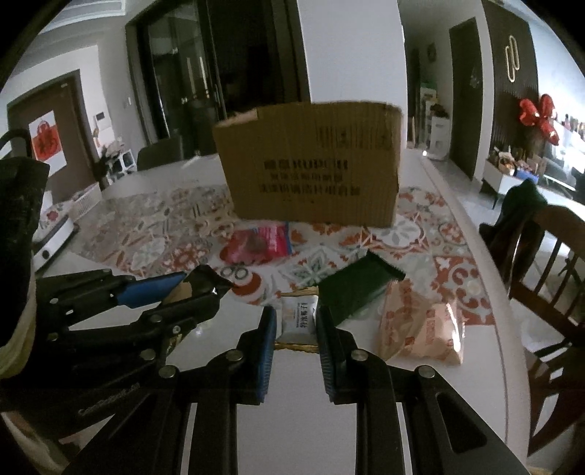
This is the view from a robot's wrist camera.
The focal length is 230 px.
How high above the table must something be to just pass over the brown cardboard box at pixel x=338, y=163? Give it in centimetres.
Measured up from the table, the highest point of the brown cardboard box at pixel x=338, y=163 is at 15.2 centimetres.
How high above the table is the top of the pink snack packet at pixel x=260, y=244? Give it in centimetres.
The top of the pink snack packet at pixel x=260, y=244 is 2.5 centimetres above the table.
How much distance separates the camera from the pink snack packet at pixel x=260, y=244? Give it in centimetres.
Measured from the camera, the pink snack packet at pixel x=260, y=244 is 25.6 centimetres away.
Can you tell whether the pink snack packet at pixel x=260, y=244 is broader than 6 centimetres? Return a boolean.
false
